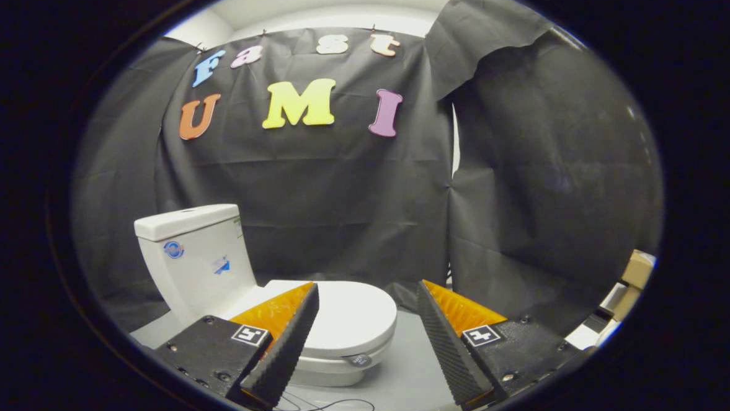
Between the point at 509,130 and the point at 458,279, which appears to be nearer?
the point at 509,130

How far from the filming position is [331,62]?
87.9 cm

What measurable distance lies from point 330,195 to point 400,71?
39.19 inches

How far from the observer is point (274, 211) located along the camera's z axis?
3.463ft

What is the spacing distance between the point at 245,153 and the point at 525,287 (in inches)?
57.87

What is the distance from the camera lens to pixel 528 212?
0.509 meters

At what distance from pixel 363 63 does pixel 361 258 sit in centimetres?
140.3

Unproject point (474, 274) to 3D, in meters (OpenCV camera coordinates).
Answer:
(0.503, 0.368, 0.773)

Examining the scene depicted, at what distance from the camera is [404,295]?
3.848ft

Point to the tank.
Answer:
(192, 254)

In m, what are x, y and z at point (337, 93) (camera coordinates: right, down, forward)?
(-0.161, -0.717, 0.942)

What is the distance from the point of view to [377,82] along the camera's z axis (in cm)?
96.4

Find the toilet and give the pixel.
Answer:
(341, 347)

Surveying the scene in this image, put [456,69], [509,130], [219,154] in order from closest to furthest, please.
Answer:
[509,130], [456,69], [219,154]

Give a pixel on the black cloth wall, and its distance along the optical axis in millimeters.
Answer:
(341, 198), 1131 millimeters

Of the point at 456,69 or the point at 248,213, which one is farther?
the point at 248,213

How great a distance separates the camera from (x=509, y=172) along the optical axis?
1.931 feet

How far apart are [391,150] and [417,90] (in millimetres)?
477

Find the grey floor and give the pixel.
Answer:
[406, 365]

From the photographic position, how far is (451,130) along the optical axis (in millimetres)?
939

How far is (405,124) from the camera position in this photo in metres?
1.065
